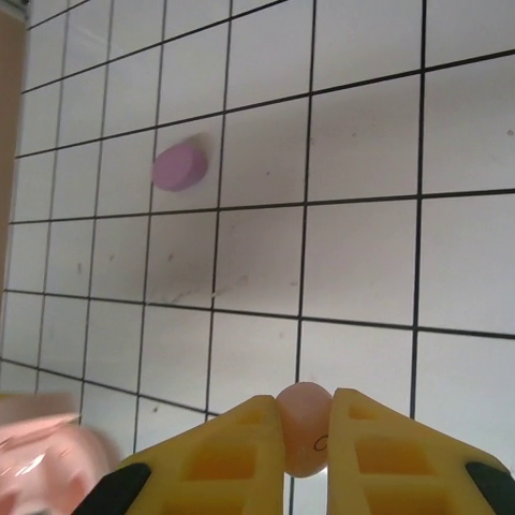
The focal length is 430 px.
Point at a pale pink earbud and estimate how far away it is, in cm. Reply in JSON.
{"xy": [303, 429], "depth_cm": 8.7}
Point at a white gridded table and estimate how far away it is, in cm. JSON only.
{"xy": [361, 268], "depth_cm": 34.3}
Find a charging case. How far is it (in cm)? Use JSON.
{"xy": [17, 451], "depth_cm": 15.1}
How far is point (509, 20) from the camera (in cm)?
30.0
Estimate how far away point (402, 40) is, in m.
0.339
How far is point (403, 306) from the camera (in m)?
0.323
